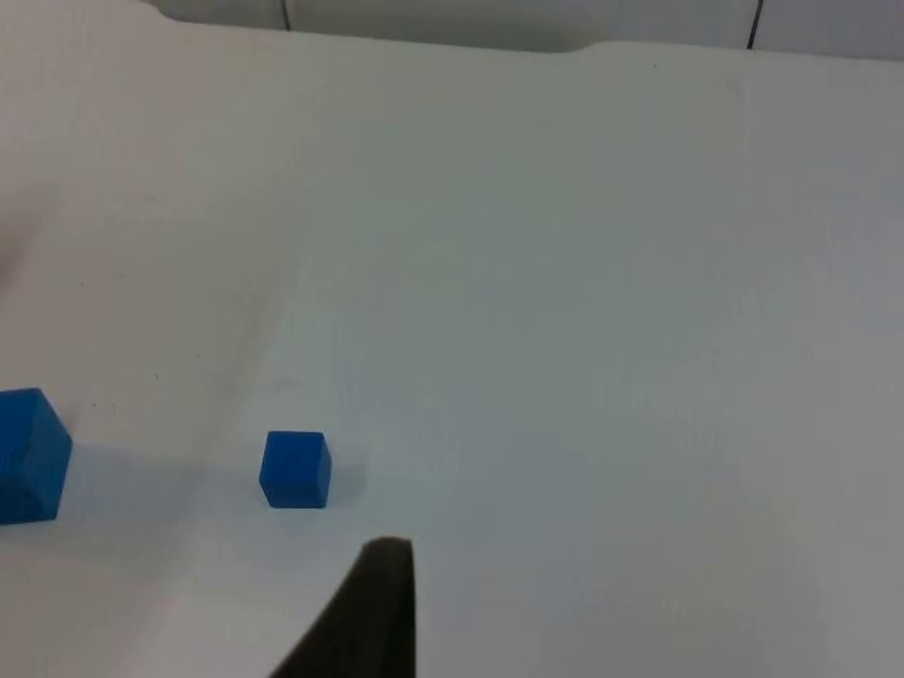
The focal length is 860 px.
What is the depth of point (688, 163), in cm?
51.4
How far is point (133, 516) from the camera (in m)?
0.375
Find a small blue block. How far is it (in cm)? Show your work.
Position in the image: (294, 471)
Endpoints: (295, 431), (295, 509)
Size in the image = 509 - 431 = 78 px
Actual size: about 3.3 cm
Depth = focal length * actual size / size in the image = 860 * 3.3 / 78 = 36.4 cm
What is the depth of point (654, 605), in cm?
34.3
